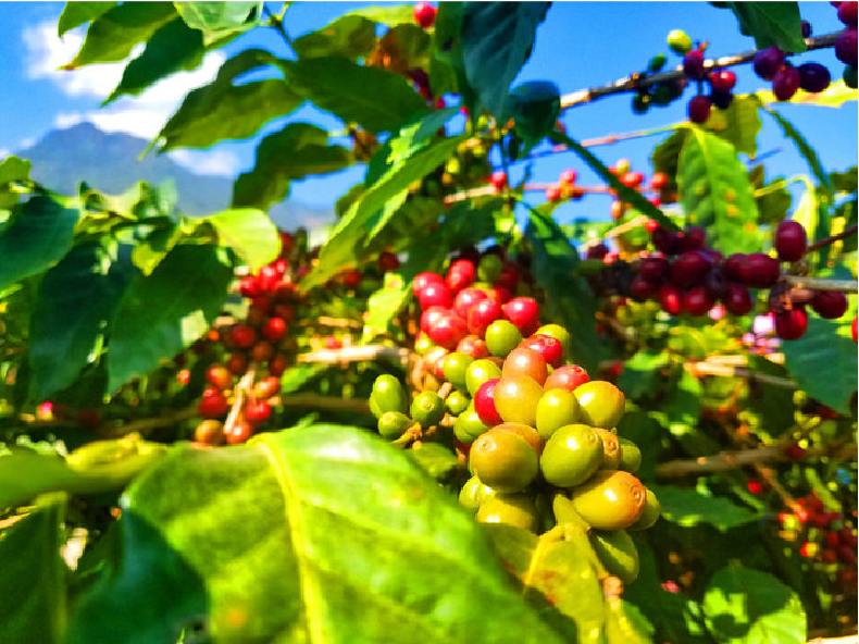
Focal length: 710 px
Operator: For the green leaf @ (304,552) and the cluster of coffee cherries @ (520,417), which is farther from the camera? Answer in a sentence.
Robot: Between the green leaf @ (304,552) and the cluster of coffee cherries @ (520,417), the greater distance from the camera belongs to the cluster of coffee cherries.
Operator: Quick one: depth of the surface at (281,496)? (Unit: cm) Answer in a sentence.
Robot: From where the picture was taken, the surface at (281,496) is about 11.8 cm away.
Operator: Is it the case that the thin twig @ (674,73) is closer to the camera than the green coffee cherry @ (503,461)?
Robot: No.
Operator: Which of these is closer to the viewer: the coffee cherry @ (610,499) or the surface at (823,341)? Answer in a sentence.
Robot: Between the coffee cherry @ (610,499) and the surface at (823,341), the one closer to the camera is the coffee cherry @ (610,499).
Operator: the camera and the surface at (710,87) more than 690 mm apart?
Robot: No.
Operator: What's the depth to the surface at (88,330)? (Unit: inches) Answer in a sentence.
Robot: The distance from the camera to the surface at (88,330) is 11.1 in.
